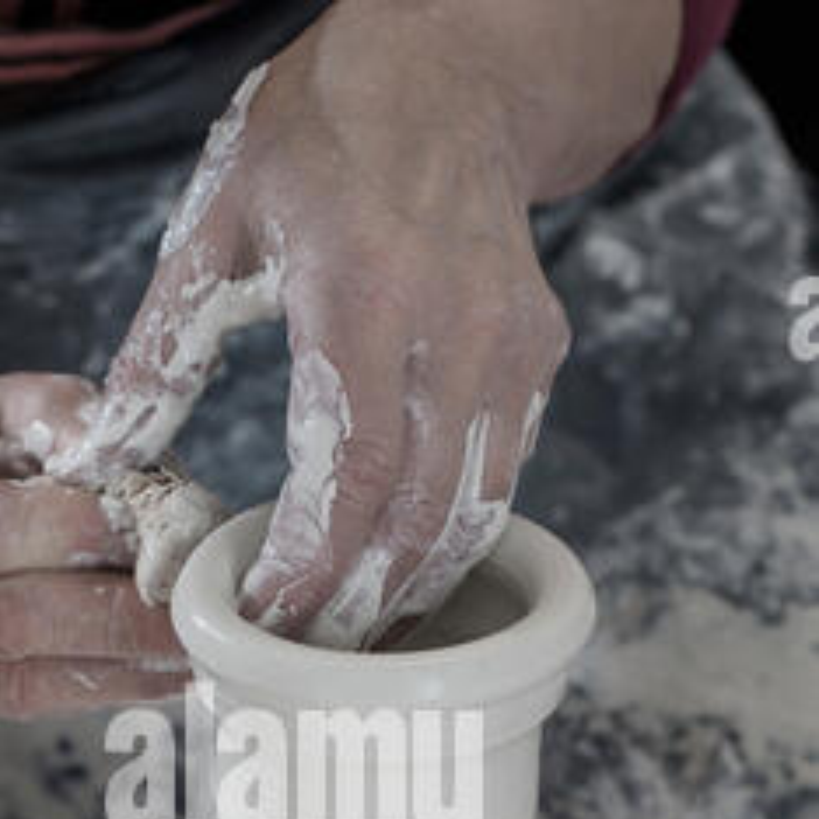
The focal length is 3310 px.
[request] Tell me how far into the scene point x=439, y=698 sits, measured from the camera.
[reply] About 836 mm
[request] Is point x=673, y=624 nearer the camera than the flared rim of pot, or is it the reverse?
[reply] The flared rim of pot
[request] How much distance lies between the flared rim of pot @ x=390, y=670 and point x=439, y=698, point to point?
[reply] About 14 mm
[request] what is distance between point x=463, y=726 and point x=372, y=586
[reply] About 53 mm
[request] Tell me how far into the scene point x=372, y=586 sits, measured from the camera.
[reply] About 876 mm
